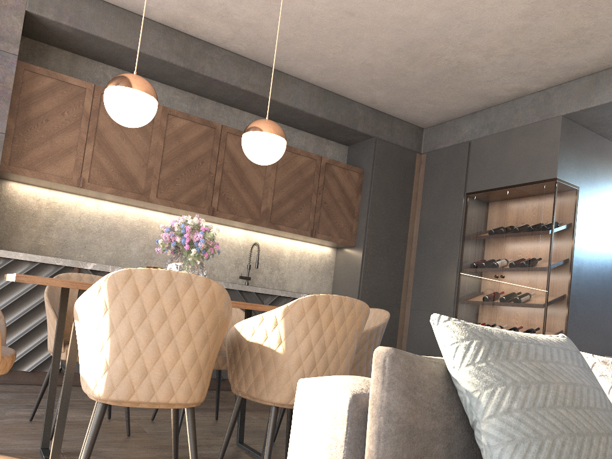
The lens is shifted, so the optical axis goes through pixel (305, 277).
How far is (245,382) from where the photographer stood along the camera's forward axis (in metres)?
2.09

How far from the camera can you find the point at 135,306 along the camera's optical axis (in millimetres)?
1661

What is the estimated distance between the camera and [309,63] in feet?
16.0

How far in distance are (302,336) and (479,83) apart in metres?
3.88

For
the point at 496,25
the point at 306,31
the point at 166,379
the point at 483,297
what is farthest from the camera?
the point at 483,297

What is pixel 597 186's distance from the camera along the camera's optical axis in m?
4.95

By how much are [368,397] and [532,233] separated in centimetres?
403

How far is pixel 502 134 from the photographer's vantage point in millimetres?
5154

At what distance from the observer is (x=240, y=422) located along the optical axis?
2.87 metres

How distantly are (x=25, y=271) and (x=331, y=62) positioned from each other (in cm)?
312

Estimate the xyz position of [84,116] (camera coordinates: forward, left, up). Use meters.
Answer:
(4.28, 1.80, 1.31)

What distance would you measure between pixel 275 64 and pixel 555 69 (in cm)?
247

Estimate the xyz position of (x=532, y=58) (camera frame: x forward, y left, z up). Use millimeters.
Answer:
(4329, -1856, 1801)

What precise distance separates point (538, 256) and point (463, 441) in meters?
3.88

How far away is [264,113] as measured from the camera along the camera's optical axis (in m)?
5.42

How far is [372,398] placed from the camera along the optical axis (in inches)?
46.3

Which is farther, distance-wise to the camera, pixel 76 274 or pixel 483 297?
pixel 483 297

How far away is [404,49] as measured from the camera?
14.6 ft

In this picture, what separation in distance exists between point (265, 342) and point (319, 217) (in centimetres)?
361

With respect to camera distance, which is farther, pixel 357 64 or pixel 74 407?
pixel 357 64

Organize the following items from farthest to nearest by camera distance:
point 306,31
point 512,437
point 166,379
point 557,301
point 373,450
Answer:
point 557,301, point 306,31, point 166,379, point 373,450, point 512,437

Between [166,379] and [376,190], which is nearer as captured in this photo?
[166,379]

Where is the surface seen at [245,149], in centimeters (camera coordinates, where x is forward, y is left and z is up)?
(276, 31, 67)
